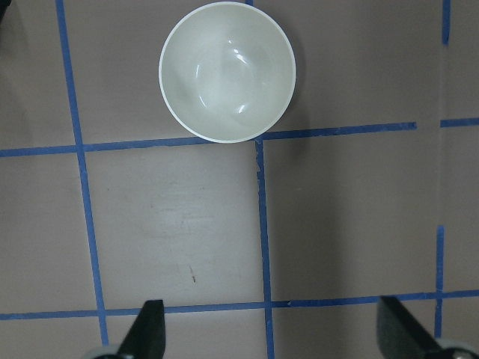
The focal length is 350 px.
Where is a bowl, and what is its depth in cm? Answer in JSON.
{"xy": [226, 70], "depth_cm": 44.5}
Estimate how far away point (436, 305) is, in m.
0.489
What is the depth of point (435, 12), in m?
0.430
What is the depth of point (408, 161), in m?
0.459
